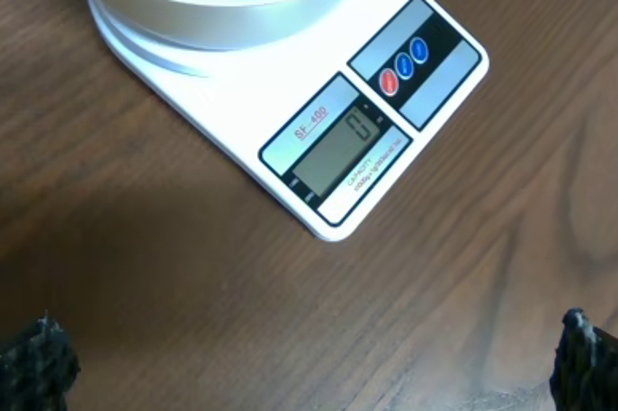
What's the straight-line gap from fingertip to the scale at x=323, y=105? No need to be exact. The gap between the jaw tips and the scale is about 0.19 metres.
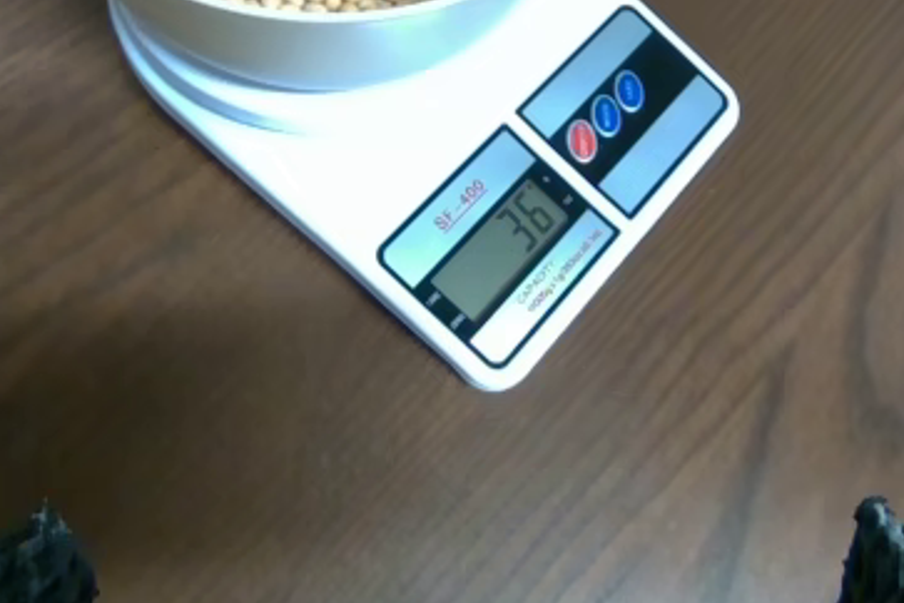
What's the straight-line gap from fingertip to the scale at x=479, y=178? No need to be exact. The gap between the jaw tips and the scale is about 0.19 metres.
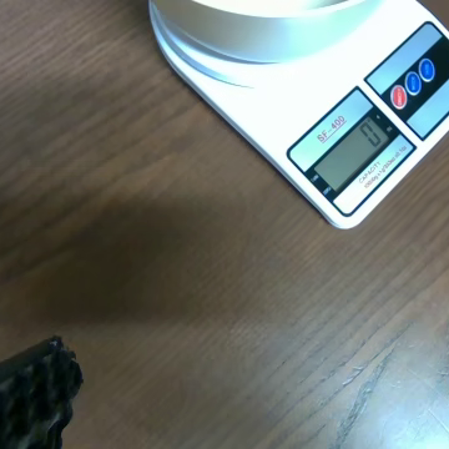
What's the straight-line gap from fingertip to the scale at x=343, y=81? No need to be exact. The gap between the jaw tips and the scale is about 0.21 metres.
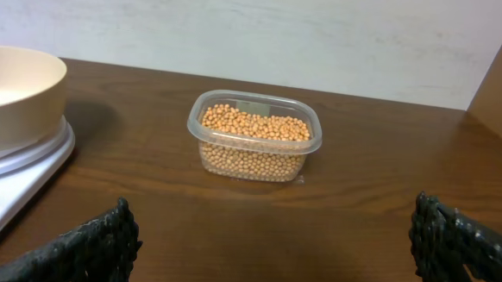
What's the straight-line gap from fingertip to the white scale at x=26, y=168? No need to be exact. The gap between the jaw tips and the white scale is about 0.30 metres.
